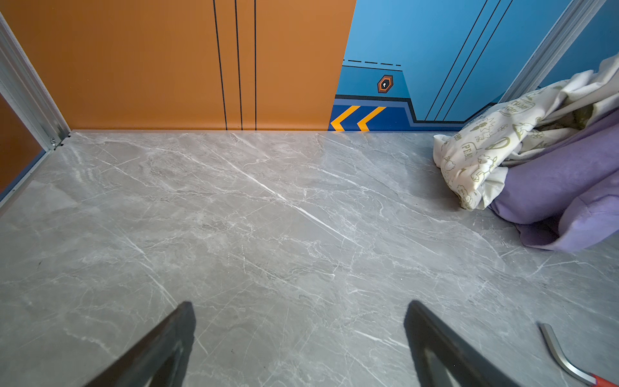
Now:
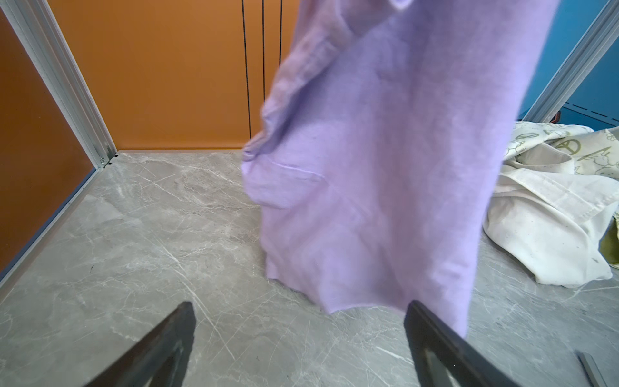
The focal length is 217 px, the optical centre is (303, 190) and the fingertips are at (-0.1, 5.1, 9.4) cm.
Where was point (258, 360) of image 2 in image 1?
[233, 352]
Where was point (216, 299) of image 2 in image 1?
[187, 292]
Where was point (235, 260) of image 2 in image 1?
[209, 249]
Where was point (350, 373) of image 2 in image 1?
[328, 359]
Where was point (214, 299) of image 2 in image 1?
[184, 292]
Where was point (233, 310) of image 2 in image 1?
[206, 302]
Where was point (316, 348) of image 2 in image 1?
[295, 336]
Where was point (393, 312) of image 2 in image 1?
[372, 295]
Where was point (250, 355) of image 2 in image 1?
[224, 348]
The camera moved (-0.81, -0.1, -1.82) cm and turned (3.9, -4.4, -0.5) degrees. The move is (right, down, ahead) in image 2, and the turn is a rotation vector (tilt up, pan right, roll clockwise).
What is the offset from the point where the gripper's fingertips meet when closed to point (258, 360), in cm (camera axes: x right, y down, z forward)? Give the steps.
In image 1: (233, 352)
Lens distortion: small
Without the rotation = (233, 352) rotated by (-3.9, 4.4, 0.5) degrees = (246, 372)
Parallax in x = 246 - 258 = -12 px
Pixels from centre = 246 - 303 = -57 px
Depth = (focal length · move right - pixels from centre · move ahead) / parallax = (217 · (-0.81) - (-57) · (-1.82)) / (-12) = (-175.77 - 103.74) / (-12) = -279.51 / (-12) = 23.3 cm
Right of the camera ≈ -4.8 cm
Down from the camera ≈ 17.1 cm
From the fingertips = (right, down, depth) - fingertips = (-4.8, 17.1, 23.3) - (-0.1, 5.1, 9.4) = (-4.7, 12.0, 13.9) cm
Would closing now pinch that exact spot? no
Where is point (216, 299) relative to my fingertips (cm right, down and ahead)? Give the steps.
In image 1: (187, 292)
Lens distortion: small
Without the rotation = (187, 292) rotated by (-3.9, 4.4, 0.5) degrees = (203, 305)
Parallax in x = 203 - 216 = -13 px
Pixels from centre = 203 - 303 = -100 px
Depth = (focal length · move right - pixels from centre · move ahead) / parallax = (217 · (-0.81) - (-100) · (-1.82)) / (-13) = (-175.77 - 182) / (-13) = -357.77 / (-13) = 27.5 cm
Right of the camera ≈ -11.0 cm
Down from the camera ≈ 13.0 cm
From the fingertips = (right, down, depth) - fingertips = (-11.0, 13.0, 27.5) - (-0.1, 5.1, 9.4) = (-10.9, 7.9, 18.1) cm
Would closing now pinch that exact spot? no
